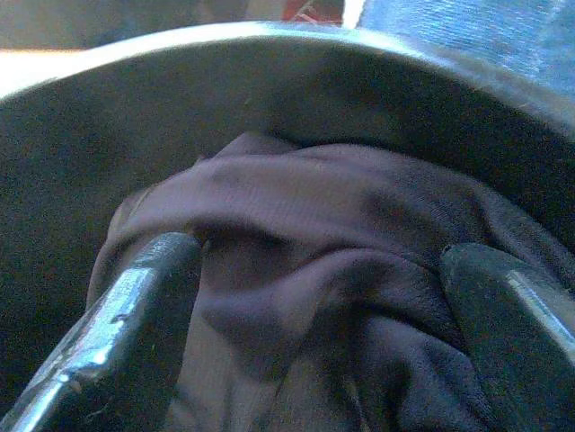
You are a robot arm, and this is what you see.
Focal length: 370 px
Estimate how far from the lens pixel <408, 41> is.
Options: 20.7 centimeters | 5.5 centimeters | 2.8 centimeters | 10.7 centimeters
10.7 centimeters

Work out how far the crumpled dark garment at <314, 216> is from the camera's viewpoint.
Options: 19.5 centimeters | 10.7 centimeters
10.7 centimeters

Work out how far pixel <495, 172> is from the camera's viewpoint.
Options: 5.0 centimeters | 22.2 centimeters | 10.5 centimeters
10.5 centimeters

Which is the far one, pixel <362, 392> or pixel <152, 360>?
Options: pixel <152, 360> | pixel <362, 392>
pixel <362, 392>

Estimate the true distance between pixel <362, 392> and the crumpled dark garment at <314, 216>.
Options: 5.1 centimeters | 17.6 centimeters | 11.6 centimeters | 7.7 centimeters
5.1 centimeters

